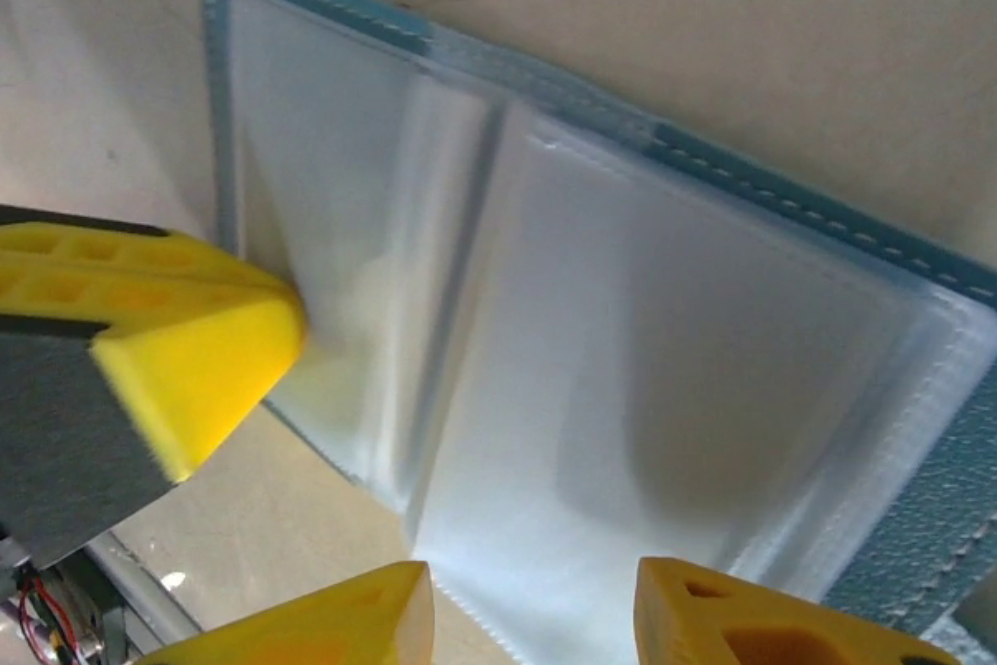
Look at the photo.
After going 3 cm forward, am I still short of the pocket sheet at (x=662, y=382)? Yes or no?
no
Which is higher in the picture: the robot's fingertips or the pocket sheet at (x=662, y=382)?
the pocket sheet at (x=662, y=382)
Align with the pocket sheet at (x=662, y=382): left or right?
right
